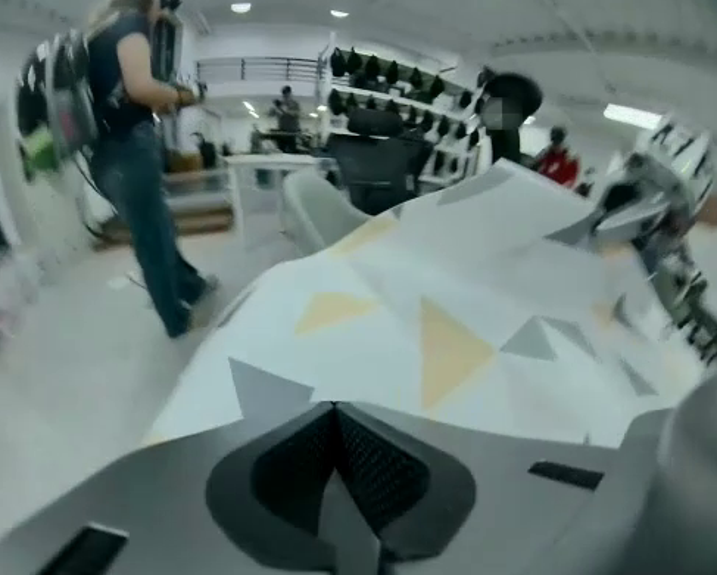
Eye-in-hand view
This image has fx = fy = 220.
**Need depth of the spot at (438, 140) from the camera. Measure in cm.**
236.8

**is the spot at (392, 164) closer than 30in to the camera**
no

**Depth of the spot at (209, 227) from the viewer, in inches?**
81.9

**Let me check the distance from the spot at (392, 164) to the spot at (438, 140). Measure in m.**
1.728

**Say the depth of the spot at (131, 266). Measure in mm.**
1493

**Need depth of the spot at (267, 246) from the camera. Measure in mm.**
1906

